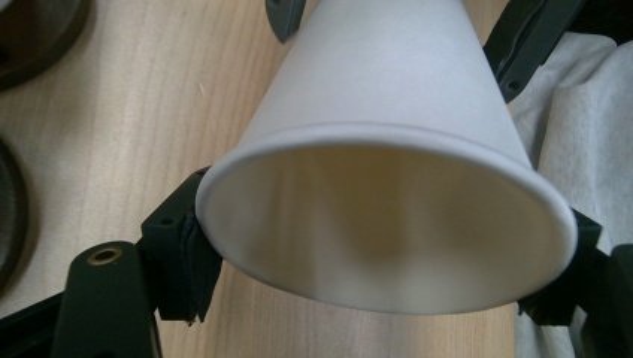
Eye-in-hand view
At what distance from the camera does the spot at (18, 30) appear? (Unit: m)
About 0.127 m from the camera.
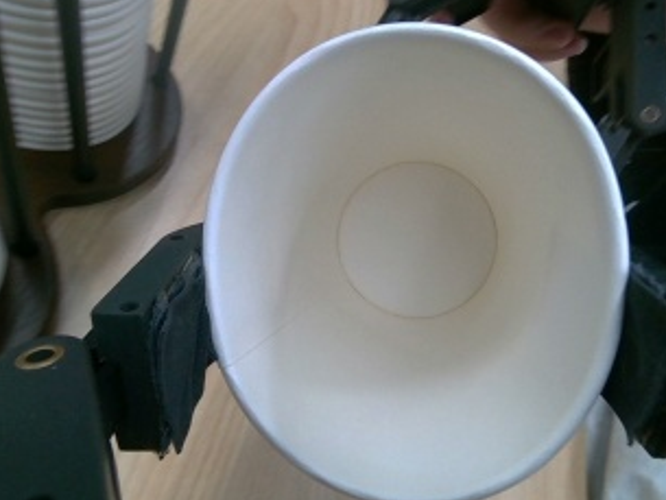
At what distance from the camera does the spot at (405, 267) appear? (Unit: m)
About 0.141 m from the camera.
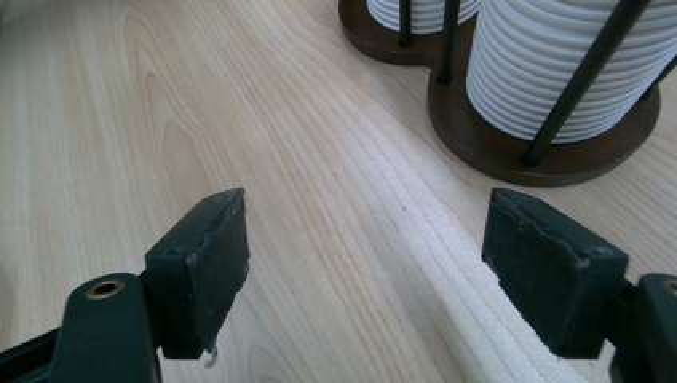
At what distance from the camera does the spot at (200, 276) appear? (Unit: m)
About 0.068 m from the camera.
